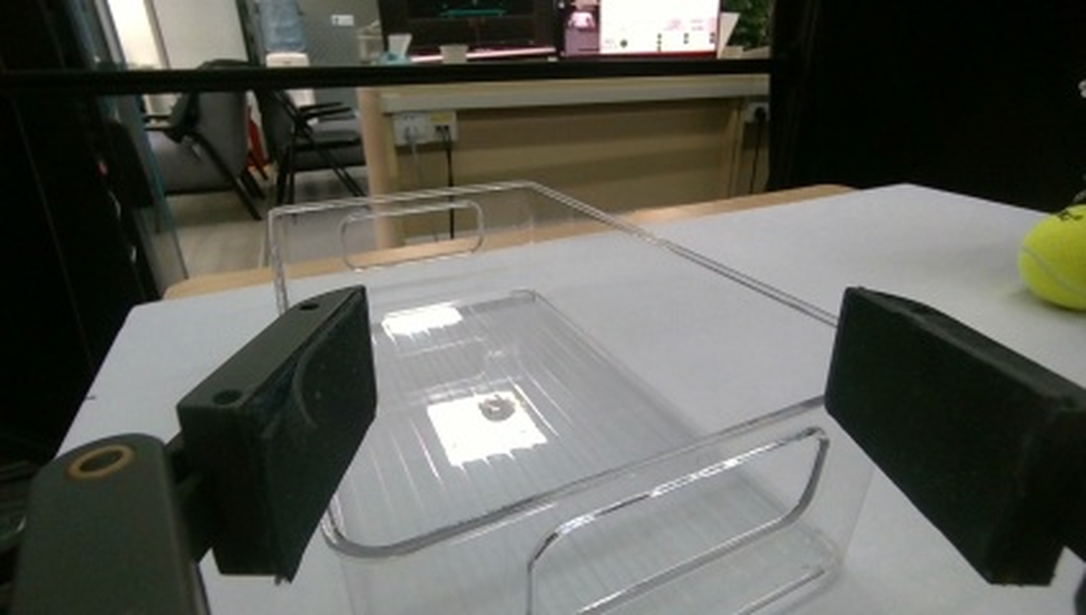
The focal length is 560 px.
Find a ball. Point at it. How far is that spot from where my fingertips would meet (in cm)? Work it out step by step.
Where the fingertips would meet: at (590, 344), depth ≈ 11.4 cm
Ball: at (1056, 257), depth ≈ 34.2 cm
Ahead = object depth - fingertip depth = 34.2 - 11.4 = 22.8 cm
Right of the fingertips ≈ 30.8 cm
Down from the fingertips ≈ -3.9 cm
Distance = √(ahead² + right² + down²) = √(22.8² + 30.8² + (-3.9)²) = 38.5 cm
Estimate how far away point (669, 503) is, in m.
0.217
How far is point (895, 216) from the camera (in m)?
0.561
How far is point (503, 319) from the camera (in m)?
0.368
